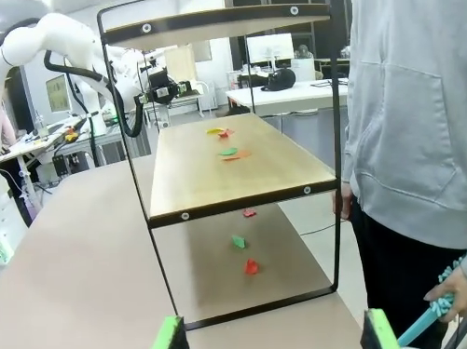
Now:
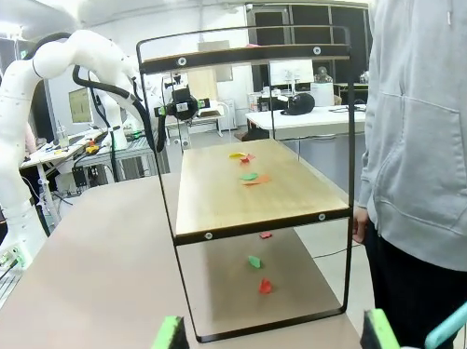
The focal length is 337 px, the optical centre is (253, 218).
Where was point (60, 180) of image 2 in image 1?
[41, 170]
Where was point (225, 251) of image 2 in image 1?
[207, 233]
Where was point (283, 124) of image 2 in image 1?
[264, 100]
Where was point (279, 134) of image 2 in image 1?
[260, 111]
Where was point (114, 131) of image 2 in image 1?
[92, 117]
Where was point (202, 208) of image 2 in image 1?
[178, 187]
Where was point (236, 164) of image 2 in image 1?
[214, 139]
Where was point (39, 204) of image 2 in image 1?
[22, 196]
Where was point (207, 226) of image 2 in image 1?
[183, 206]
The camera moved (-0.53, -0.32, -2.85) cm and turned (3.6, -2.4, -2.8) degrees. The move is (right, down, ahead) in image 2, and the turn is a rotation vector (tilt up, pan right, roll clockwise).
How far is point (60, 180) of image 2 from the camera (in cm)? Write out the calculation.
Match in image 1: (41, 170)
Lens distortion: too large to triangulate
Estimated depth ≈ 238.8 cm
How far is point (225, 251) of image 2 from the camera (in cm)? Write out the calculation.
Match in image 1: (207, 233)
Lens distortion: small
With the camera's turn undone = (207, 233) rotated by (-3.6, 2.4, 2.8) degrees = (220, 252)
Disparity in x = 220 − 225 = -5 px, too small to triangulate
Estimated depth ≈ 62.9 cm
